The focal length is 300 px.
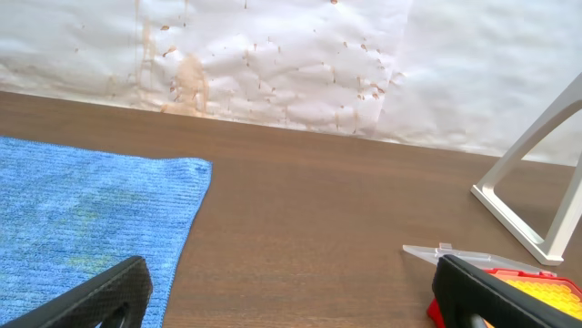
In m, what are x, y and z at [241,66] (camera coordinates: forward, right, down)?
(0.568, -0.083, -0.189)

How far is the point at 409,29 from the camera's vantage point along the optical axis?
1.823 feet

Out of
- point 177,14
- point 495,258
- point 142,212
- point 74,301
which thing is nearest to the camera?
point 74,301

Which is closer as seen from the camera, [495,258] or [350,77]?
[495,258]

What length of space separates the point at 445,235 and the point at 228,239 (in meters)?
0.29

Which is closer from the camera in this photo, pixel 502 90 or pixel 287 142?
pixel 287 142

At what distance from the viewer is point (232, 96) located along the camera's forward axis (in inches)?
23.31

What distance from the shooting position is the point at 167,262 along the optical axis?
291mm

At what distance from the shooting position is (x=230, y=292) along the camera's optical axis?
276 mm

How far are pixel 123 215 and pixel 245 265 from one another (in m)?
0.15

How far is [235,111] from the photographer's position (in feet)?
1.99

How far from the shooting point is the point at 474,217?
0.45m

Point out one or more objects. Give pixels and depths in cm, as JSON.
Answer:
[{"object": "cloth", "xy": [74, 219], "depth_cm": 31.8}, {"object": "white papered wall", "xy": [291, 63], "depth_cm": 57.0}]

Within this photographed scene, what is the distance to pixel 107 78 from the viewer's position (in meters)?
0.56

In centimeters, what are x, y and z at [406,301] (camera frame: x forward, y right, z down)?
(30.1, 12.5, 13.9)

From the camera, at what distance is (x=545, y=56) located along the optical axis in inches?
23.49

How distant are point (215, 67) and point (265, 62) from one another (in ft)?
0.32

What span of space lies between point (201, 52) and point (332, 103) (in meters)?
0.28
